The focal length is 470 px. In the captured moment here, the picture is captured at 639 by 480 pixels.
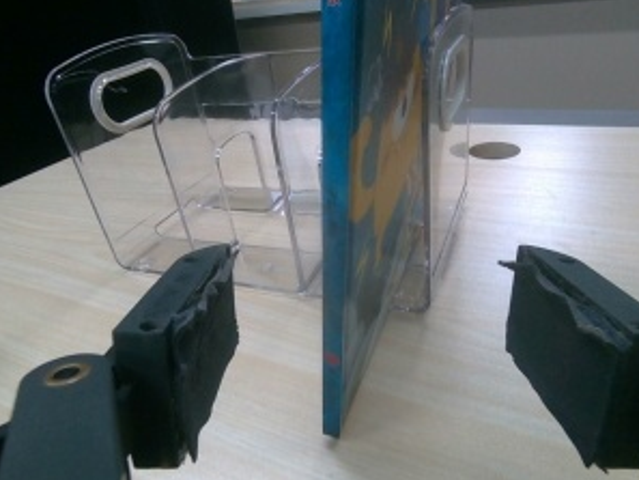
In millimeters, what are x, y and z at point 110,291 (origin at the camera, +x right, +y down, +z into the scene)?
(-151, 37, 341)

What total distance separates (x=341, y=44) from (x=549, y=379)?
0.091 m

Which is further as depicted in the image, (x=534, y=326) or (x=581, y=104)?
(x=581, y=104)

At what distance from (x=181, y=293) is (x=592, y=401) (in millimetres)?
68

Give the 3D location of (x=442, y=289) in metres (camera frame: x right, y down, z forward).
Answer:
(0.076, 0.031, 0.288)

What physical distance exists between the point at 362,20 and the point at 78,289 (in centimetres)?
31.1

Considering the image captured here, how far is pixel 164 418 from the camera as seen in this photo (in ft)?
0.232

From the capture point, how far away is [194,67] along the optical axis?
0.390 m

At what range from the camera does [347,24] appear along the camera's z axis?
0.117 meters

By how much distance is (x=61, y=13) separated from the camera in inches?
51.61

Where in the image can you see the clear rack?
(199, 147)

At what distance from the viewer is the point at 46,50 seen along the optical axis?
4.241 feet

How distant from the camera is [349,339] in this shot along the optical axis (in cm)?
18.4

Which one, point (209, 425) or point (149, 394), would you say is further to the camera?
point (209, 425)

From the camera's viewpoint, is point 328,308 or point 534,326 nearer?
point 534,326

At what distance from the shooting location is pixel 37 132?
4.278ft

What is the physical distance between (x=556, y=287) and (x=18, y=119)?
148.3 cm

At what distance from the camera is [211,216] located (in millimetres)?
366
